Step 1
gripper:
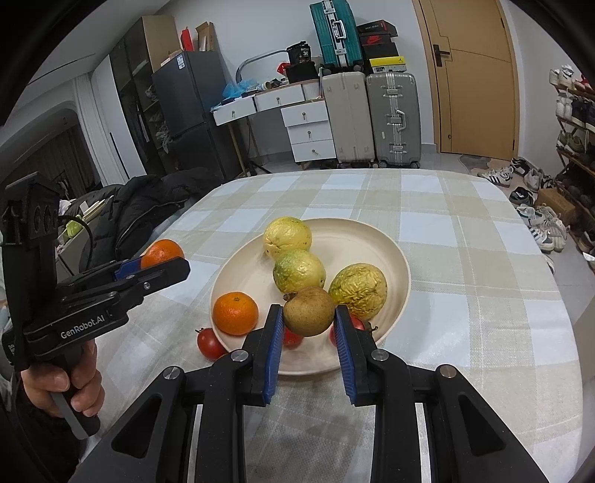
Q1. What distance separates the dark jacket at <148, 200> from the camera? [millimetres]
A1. Looking through the camera, the dark jacket at <148, 200> is about 662 millimeters away.

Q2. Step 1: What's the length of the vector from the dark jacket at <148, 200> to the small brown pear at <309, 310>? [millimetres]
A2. The direct distance between the dark jacket at <148, 200> and the small brown pear at <309, 310> works out to 836 millimeters.

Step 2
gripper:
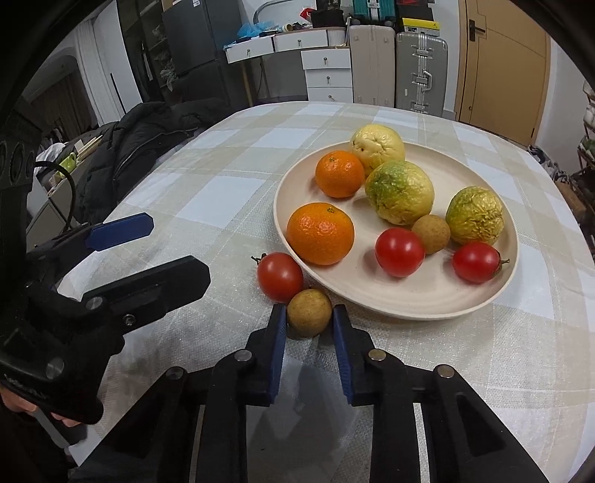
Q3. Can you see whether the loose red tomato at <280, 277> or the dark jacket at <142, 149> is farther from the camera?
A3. Of the loose red tomato at <280, 277> and the dark jacket at <142, 149>, the one farther from the camera is the dark jacket.

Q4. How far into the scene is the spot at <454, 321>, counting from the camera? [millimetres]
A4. The camera's distance to the spot at <454, 321> comes out to 118 millimeters.

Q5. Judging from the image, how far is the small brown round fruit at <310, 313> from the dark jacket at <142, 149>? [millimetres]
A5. Measured in 3D, the distance from the small brown round fruit at <310, 313> to the dark jacket at <142, 149> is 706 millimeters.

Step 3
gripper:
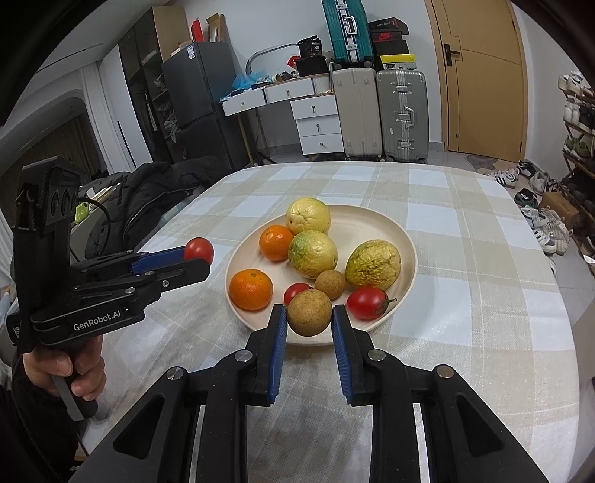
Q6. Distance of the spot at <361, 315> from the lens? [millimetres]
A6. The estimated depth of the spot at <361, 315> from the camera is 177 millimeters.

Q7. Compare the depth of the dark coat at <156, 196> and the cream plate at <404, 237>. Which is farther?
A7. As for the dark coat at <156, 196> and the cream plate at <404, 237>, the farther away is the dark coat.

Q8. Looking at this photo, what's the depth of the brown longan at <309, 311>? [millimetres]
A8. The distance between the lens and the brown longan at <309, 311> is 112 millimeters.

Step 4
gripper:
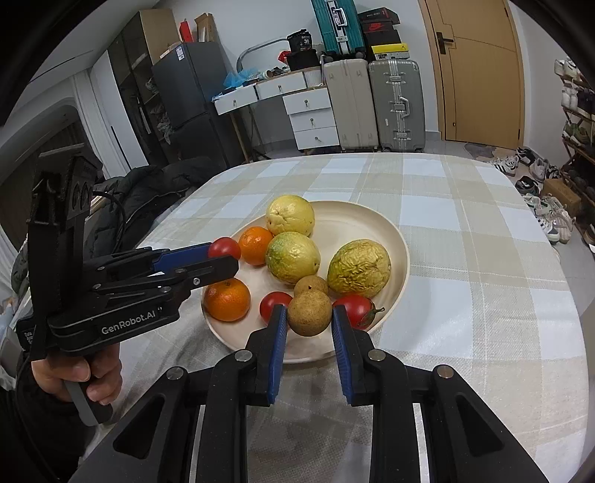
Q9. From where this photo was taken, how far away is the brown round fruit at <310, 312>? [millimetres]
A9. The distance between the lens and the brown round fruit at <310, 312> is 111 millimeters.

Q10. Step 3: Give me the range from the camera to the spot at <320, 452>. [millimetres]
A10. As far as I can tell, the spot at <320, 452> is 114 millimeters from the camera.

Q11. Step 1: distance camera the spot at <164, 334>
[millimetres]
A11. Measured from the camera, the spot at <164, 334> is 220 millimeters away.

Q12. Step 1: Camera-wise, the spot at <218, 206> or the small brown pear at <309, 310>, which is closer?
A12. Comparing the spot at <218, 206> and the small brown pear at <309, 310>, the smaller distance from the camera belongs to the small brown pear at <309, 310>.

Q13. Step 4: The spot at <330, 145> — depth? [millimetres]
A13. From where the picture was taken, the spot at <330, 145> is about 1610 millimeters away.

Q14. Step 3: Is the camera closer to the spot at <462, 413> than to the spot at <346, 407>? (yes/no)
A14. yes

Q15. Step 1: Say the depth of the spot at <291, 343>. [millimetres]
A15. The spot at <291, 343> lies at roughly 178 millimeters from the camera.

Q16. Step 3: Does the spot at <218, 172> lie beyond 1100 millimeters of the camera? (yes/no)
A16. no

